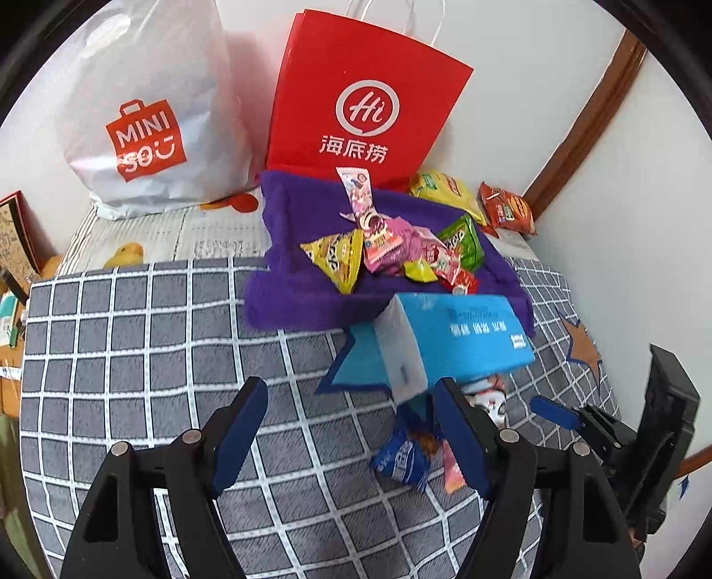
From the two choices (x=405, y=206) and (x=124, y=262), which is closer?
(x=124, y=262)

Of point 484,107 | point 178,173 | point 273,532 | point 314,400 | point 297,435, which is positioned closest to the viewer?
point 273,532

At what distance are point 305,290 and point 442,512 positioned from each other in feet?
0.737

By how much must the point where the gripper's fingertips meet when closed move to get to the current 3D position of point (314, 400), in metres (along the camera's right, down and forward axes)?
(-0.028, 0.039, 0.082)

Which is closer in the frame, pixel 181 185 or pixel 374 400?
pixel 374 400

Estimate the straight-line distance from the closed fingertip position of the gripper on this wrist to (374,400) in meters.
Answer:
0.109

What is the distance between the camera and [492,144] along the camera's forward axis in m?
0.462

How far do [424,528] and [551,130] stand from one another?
796 mm

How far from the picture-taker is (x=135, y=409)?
15.6 cm

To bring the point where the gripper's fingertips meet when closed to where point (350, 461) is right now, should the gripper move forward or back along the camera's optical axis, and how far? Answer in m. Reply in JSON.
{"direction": "forward", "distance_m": 0.060}

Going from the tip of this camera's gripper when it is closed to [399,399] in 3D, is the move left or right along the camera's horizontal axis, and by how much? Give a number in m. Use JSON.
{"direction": "right", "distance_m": 0.044}

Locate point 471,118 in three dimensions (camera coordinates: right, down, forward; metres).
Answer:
(0.241, -0.376, 0.404)

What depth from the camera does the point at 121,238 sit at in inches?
9.45

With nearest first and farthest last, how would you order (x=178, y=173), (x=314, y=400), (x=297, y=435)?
(x=297, y=435), (x=314, y=400), (x=178, y=173)

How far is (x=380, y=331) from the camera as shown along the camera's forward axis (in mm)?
259

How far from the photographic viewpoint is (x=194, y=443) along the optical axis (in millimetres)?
64

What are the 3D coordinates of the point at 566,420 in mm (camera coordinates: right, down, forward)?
(197, 101, 174)

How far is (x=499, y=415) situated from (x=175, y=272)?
31.7cm

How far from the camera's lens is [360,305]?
24.4 centimetres

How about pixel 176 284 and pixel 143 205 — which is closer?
pixel 176 284

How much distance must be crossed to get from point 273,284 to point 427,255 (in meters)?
0.202

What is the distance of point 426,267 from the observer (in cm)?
29.2

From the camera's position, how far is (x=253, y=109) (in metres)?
0.310

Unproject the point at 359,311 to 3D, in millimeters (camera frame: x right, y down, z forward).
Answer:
(9, 2, 249)

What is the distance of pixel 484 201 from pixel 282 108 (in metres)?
0.501

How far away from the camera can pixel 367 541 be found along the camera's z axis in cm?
14.6

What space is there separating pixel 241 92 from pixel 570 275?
81.6cm
